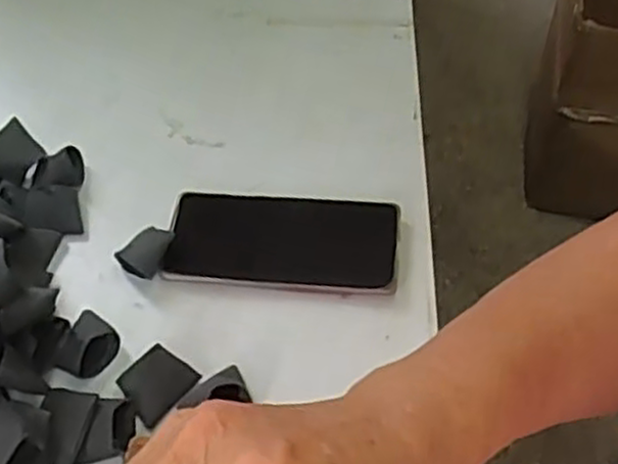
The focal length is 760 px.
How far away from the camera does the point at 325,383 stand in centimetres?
49.0

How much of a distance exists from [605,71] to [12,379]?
1.054 m

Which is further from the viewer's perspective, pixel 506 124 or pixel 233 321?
pixel 506 124

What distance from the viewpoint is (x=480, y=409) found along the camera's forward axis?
0.237 m

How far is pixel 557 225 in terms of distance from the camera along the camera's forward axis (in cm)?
153.8

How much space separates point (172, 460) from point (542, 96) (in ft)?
4.546

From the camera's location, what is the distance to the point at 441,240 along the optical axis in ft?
4.880

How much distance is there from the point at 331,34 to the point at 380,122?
13.1 centimetres

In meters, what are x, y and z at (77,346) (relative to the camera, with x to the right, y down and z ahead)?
(-0.145, 0.072, 0.484)

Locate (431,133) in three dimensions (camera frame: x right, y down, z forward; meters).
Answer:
(0.265, -0.213, 1.633)

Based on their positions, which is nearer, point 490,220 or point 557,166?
point 557,166

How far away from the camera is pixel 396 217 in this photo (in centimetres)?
54.6

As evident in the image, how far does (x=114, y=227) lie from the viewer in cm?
56.4

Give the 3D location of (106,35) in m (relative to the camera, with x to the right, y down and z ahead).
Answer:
(-0.190, -0.185, 0.725)

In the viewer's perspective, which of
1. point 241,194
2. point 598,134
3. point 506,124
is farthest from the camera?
point 506,124

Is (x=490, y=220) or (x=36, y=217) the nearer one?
(x=36, y=217)

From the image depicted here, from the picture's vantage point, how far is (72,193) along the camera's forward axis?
1.842ft

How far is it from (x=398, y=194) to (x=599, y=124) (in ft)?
2.828

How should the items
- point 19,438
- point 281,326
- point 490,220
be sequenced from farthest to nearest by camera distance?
point 490,220, point 281,326, point 19,438

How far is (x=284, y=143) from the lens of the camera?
592 mm

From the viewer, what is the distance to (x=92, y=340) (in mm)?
480

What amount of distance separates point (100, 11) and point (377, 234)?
0.381 m

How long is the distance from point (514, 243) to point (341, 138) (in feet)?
3.245
